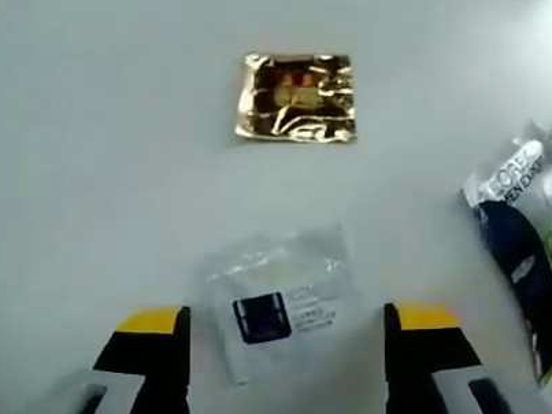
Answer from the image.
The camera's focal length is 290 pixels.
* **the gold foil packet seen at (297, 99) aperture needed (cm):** 6.4
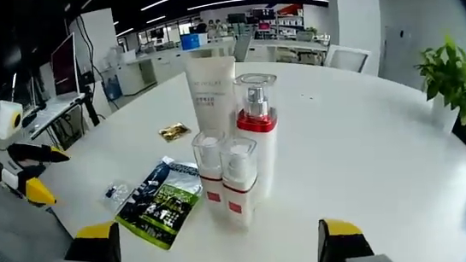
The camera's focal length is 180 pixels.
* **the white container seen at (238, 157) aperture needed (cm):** 3.1
